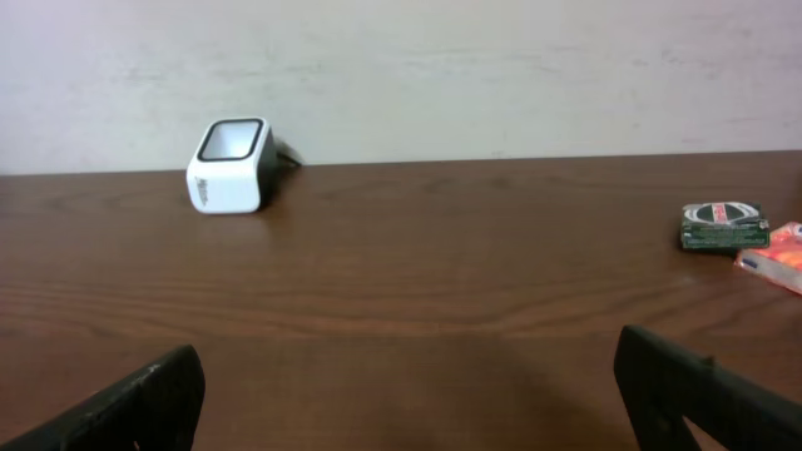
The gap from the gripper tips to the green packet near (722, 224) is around 0.403 meters.
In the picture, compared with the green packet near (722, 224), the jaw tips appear lower.
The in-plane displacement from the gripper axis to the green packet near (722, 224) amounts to 0.294 meters to the right and 0.082 meters down.
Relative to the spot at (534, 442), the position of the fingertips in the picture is higher.
